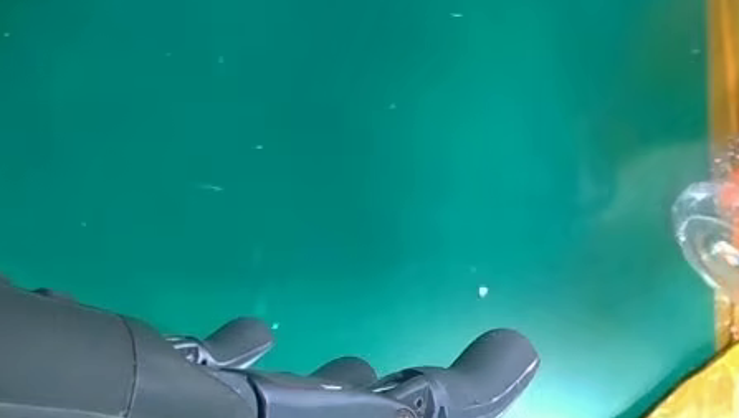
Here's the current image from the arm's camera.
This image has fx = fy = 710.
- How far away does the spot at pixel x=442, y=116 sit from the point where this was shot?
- 23.2 centimeters, roughly.
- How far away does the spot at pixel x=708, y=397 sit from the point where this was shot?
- 39.8 centimeters, roughly.
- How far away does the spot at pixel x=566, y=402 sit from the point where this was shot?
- 33.7 centimeters, roughly.
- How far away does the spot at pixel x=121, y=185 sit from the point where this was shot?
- 18.7 centimeters, roughly.
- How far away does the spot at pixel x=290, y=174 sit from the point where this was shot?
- 21.2 centimeters, roughly.
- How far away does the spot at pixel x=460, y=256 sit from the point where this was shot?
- 26.3 centimeters, roughly.
